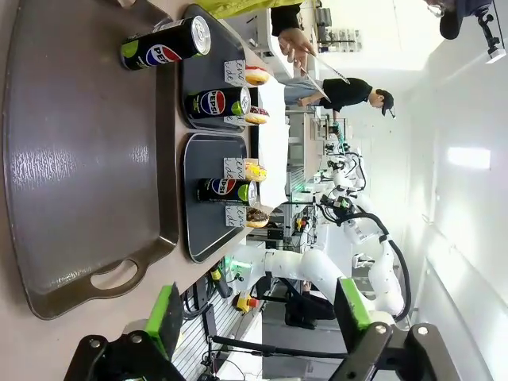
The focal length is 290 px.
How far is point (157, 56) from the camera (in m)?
0.31
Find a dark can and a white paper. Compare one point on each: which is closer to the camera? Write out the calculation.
Dark can: pixel (230, 101), depth ≈ 46.2 cm
White paper: pixel (235, 213), depth ≈ 70.4 cm
Compare the depths: 46.2 < 70.4
Closer: dark can
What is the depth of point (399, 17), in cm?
339.9
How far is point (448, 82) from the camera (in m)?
2.82
